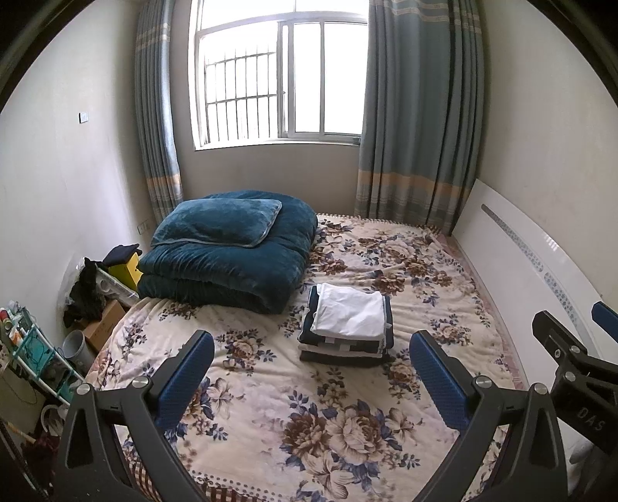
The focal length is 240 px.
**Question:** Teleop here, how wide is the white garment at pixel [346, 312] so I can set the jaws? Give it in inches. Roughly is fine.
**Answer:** I'd say 8 in.

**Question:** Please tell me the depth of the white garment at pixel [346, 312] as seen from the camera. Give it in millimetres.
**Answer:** Roughly 689 mm.

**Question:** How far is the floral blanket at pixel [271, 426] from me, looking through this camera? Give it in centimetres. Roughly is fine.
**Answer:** It's 54 cm away.

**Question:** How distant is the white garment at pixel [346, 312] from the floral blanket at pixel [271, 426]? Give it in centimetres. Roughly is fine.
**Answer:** About 41 cm.

